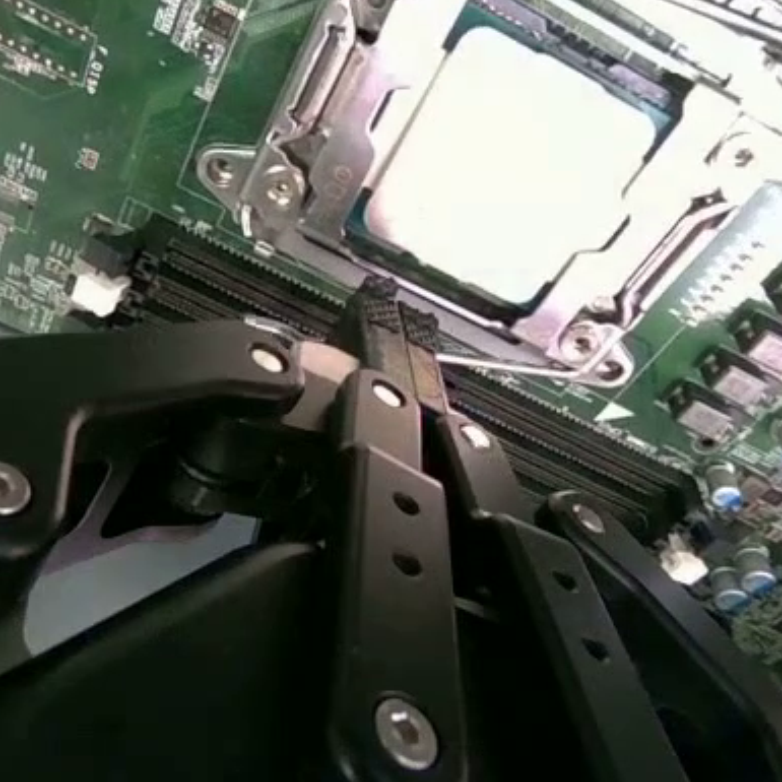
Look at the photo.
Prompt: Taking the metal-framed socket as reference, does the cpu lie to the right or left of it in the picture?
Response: right

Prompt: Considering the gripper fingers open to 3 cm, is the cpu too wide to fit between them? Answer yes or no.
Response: yes

